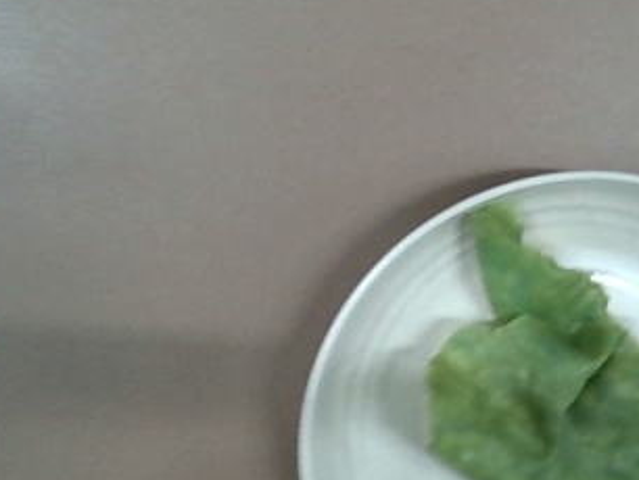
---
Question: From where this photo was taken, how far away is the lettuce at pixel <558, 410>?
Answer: 27.3 cm

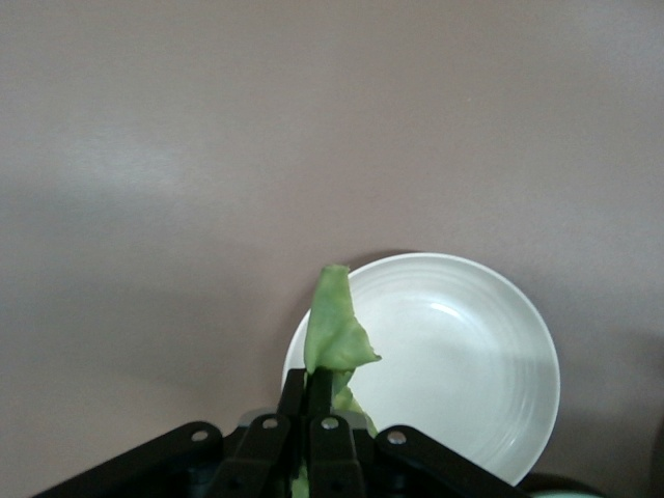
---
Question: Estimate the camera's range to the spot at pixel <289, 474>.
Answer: 11.8 cm

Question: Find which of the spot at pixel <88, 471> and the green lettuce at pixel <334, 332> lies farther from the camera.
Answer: The green lettuce at pixel <334, 332>

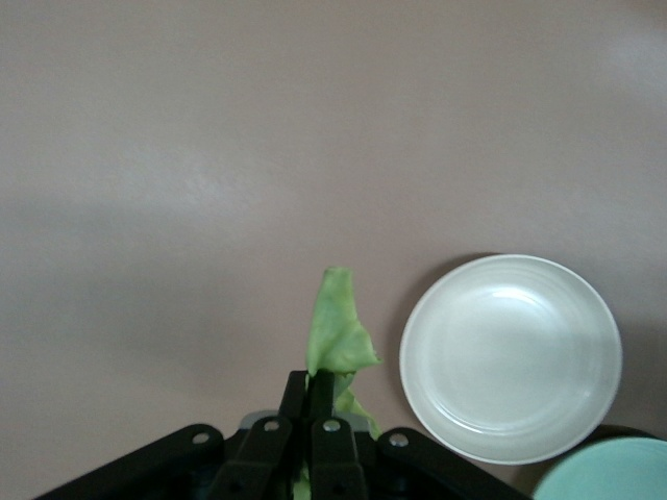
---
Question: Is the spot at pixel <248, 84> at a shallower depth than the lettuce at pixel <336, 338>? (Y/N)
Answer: N

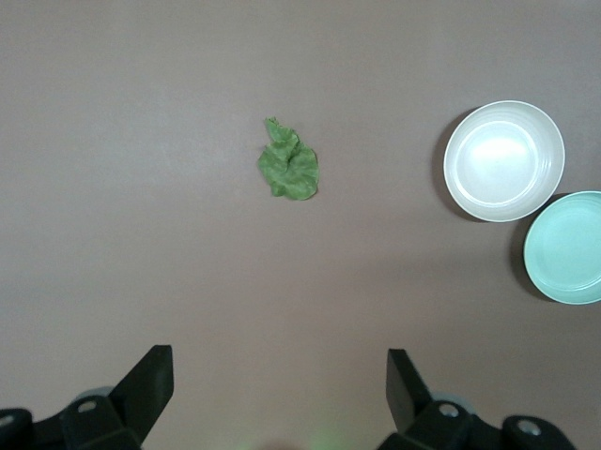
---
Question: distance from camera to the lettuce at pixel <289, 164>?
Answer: 61.9 cm

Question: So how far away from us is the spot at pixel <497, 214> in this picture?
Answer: 61.2 cm

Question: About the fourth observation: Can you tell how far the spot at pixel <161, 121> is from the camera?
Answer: 62.1 cm

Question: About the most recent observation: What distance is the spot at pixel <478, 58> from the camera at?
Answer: 59.4 cm

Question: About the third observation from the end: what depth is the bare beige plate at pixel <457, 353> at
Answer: 30.0 cm

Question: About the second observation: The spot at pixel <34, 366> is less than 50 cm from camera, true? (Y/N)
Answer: Y

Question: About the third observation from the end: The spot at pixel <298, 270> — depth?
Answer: 30.7 cm

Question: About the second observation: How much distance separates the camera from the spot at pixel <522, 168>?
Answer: 30.1 cm

